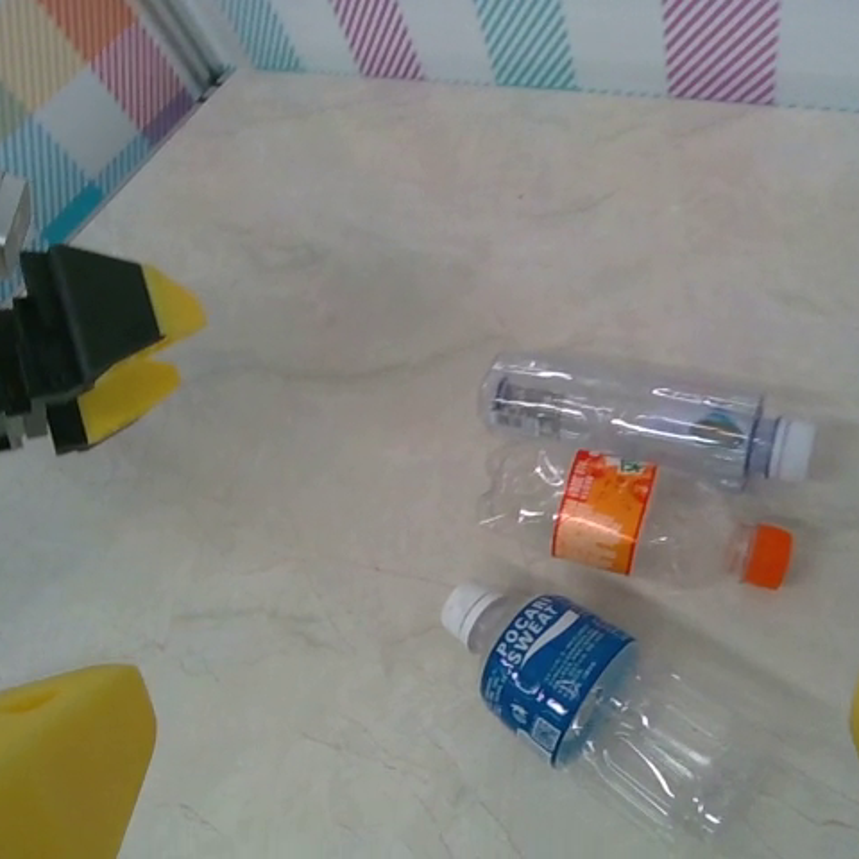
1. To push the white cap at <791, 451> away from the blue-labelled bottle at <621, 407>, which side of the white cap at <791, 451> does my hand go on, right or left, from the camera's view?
left
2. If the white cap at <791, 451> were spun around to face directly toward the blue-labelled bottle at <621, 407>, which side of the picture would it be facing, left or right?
left
